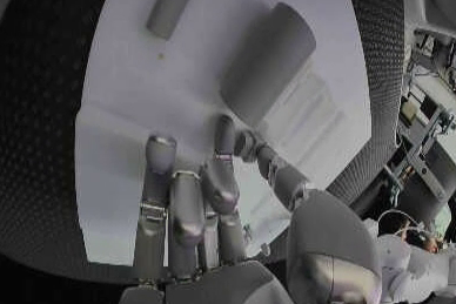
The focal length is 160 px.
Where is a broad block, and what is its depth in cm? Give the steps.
Position in the image: (268, 61)
Edge pixels: (231, 109), (301, 17)
Apparent span = sqrt((301 - 231)^2 + (109 - 17)^2) = 116 px
Real span: about 5.7 cm
Distance from the camera = focal length * real span / apparent span = 160 * 5.7 / 116 = 7.9 cm
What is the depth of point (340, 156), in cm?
25.3
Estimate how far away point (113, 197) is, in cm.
12.1
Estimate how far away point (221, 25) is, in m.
0.08
